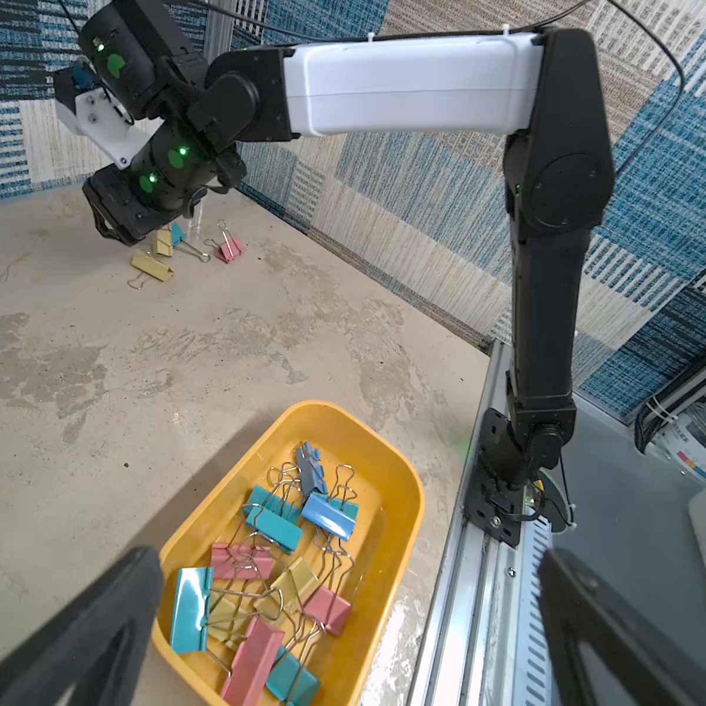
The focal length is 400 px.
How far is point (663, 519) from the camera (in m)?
0.586
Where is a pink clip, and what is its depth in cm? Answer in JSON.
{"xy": [232, 560], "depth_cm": 32.7}
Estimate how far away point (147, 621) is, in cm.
8.9
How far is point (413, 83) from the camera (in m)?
0.295
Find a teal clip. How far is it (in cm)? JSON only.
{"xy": [193, 584], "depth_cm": 29.5}
